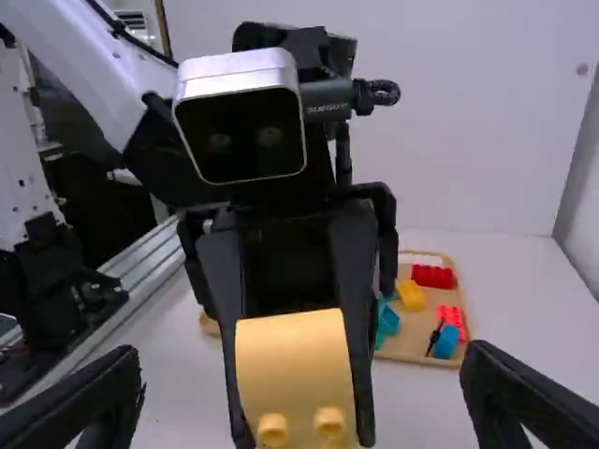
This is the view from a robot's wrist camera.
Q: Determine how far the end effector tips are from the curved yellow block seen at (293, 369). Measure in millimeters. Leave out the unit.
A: 8
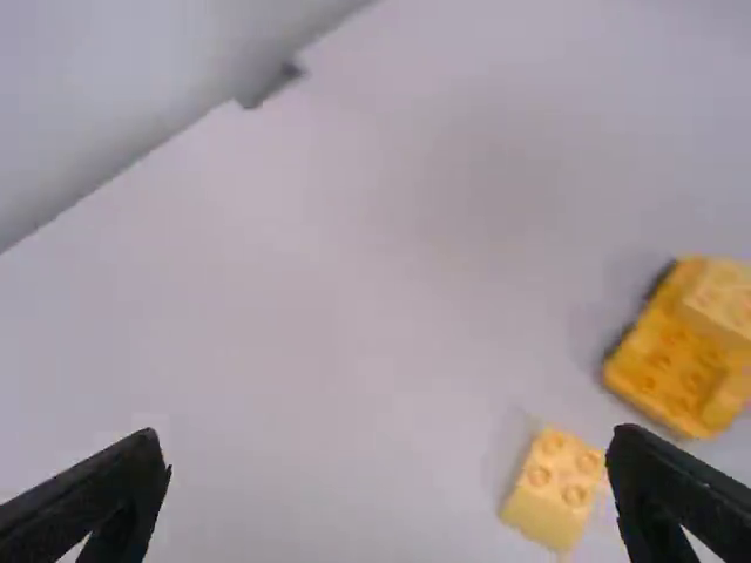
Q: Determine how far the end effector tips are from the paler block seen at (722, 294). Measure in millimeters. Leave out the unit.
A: 208
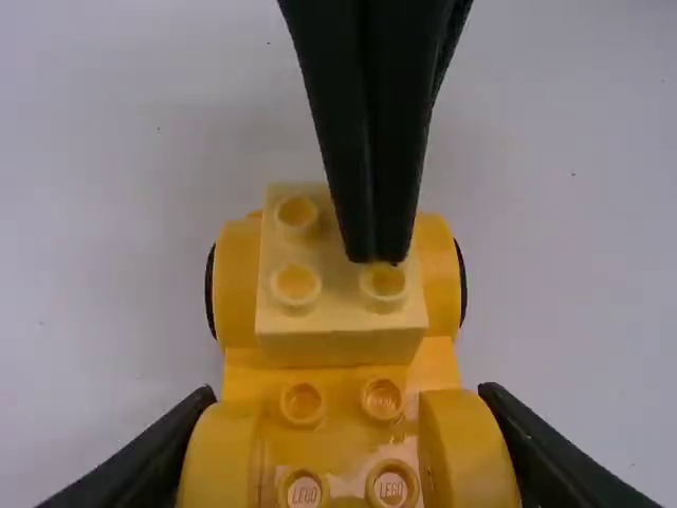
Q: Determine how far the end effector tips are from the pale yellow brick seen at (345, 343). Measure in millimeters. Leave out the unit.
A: 23
